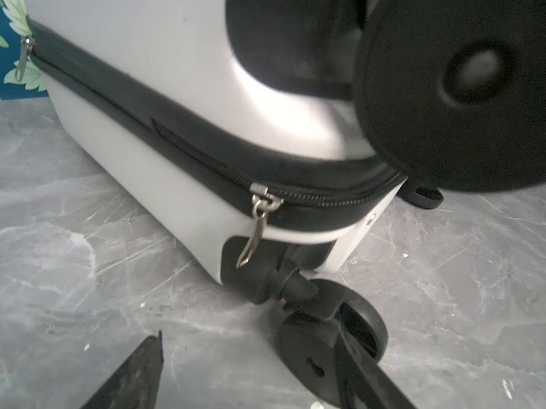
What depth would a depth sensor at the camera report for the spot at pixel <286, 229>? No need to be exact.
12 centimetres.

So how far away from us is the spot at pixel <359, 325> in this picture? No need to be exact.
16 centimetres.

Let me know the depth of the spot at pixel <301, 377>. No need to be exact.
17 centimetres.

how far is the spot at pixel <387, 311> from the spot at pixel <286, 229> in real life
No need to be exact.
16 centimetres.

